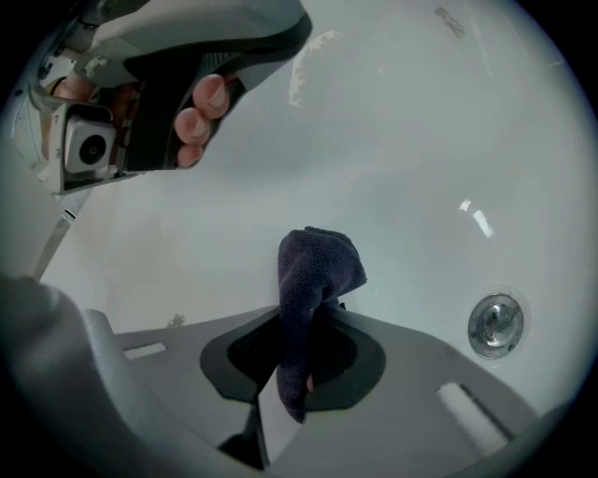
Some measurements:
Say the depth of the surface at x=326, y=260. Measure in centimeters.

9

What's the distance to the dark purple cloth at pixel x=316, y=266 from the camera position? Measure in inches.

3

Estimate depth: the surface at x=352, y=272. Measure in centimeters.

9

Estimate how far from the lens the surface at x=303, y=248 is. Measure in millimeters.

92

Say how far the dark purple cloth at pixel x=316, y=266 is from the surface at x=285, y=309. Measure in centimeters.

3

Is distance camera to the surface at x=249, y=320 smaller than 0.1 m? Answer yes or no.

Yes

